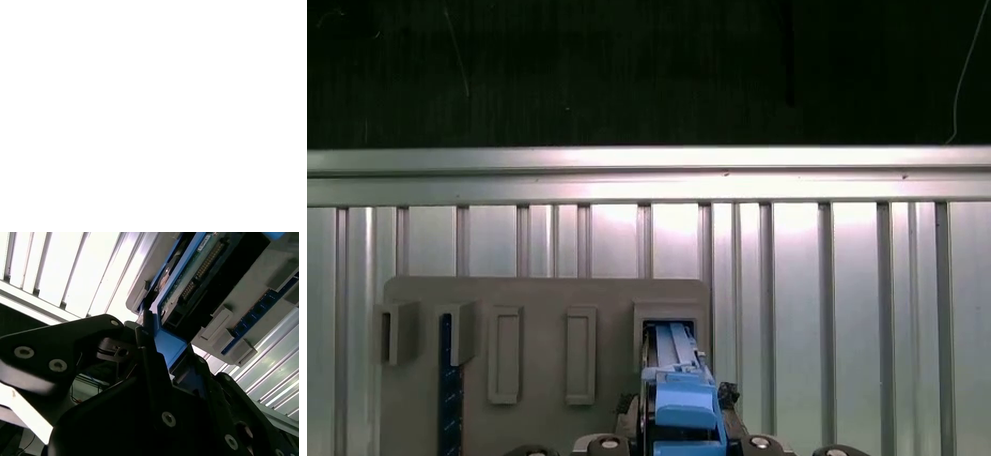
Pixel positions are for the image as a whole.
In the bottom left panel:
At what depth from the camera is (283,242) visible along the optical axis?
0.713 feet

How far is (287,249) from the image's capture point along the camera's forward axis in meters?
0.220

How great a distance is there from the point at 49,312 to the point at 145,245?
0.172 meters

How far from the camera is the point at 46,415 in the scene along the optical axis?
0.061 meters

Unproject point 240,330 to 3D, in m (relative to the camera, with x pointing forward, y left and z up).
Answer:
(0.258, -0.129, 0.018)

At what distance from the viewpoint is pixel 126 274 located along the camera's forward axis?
24.6 centimetres

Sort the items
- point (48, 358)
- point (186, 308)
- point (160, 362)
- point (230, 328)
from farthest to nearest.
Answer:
point (230, 328), point (186, 308), point (160, 362), point (48, 358)

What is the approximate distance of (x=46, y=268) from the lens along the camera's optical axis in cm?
24.5

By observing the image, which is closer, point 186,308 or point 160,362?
point 160,362

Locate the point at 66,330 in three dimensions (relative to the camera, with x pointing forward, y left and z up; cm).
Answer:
(8.4, 3.8, 0.6)

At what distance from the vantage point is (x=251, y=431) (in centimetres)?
8.9

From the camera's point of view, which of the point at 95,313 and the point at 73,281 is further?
the point at 95,313

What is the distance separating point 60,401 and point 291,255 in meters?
0.288

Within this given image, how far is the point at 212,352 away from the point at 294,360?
147 millimetres

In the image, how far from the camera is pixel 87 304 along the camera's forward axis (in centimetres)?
27.0

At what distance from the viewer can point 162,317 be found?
12.4cm

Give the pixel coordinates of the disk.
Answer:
(196, 269)

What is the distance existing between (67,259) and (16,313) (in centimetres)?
13.3
